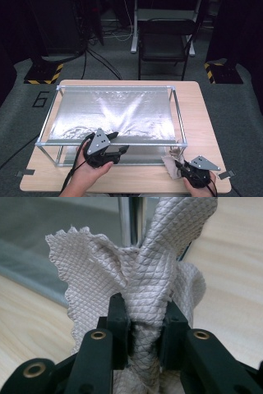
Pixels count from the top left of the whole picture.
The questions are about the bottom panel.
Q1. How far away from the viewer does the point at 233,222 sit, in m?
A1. Approx. 0.258 meters.

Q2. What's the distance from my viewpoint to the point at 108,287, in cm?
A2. Approx. 11.3 centimeters.

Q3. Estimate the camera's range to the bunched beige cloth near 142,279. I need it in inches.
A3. Approx. 3.3 inches.

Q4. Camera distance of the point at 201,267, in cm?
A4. Approx. 20.1 centimeters.

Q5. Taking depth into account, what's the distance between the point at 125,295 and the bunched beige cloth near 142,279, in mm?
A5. Approx. 13 millimeters.

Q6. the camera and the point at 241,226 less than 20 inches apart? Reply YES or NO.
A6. YES.

